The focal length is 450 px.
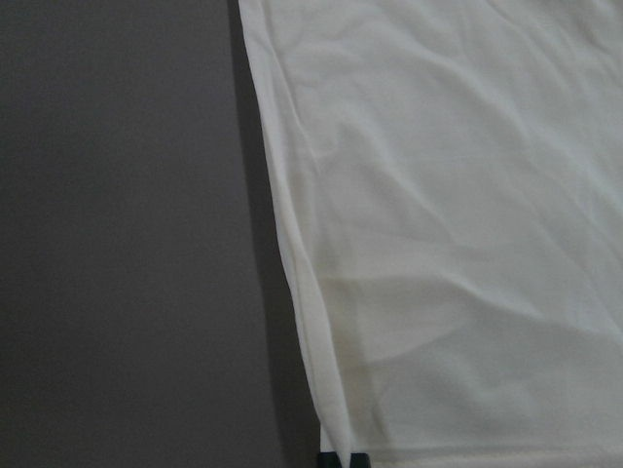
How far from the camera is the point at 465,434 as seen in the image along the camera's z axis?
0.574 feet

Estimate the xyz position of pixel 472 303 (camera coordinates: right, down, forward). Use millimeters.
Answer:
(65, 27, 183)

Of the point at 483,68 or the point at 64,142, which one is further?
the point at 483,68

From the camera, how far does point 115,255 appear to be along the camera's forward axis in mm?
170

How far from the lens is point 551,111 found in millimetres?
199

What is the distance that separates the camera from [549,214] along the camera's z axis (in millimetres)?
192

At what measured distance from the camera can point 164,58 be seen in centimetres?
18.3

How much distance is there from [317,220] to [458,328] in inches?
2.77

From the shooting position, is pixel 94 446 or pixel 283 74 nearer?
pixel 94 446

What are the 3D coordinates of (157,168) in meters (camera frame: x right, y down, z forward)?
(-0.060, -0.027, 0.177)

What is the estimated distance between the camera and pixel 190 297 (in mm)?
171

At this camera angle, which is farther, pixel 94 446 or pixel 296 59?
pixel 296 59

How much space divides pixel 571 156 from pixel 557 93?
0.096 ft

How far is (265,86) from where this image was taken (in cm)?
18.6

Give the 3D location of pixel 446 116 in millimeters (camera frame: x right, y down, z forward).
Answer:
(57, -51, 194)

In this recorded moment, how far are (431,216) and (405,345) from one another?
0.053 metres

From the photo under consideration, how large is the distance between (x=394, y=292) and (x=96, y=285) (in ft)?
0.372

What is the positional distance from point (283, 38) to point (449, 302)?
128mm

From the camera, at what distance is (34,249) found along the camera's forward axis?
16.7 cm

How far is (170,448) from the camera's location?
0.163m

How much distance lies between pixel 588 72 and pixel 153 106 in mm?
191
